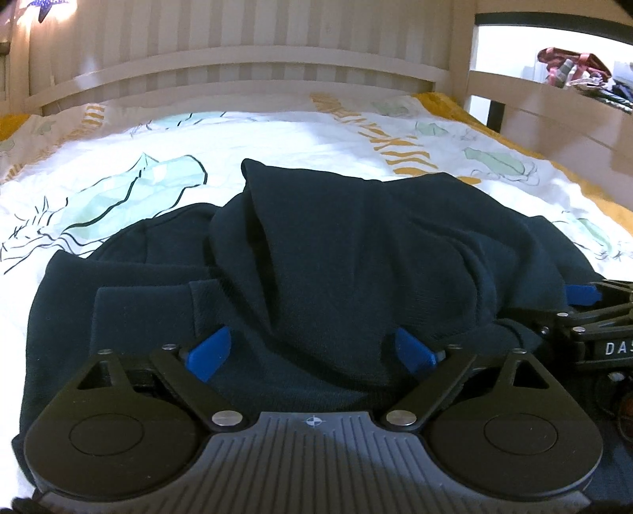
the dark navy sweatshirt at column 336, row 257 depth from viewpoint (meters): 0.162
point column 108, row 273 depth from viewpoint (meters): 0.146
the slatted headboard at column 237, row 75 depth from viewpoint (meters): 0.863
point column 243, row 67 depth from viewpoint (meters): 0.852
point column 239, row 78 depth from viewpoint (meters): 0.873
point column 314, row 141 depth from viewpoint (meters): 0.461
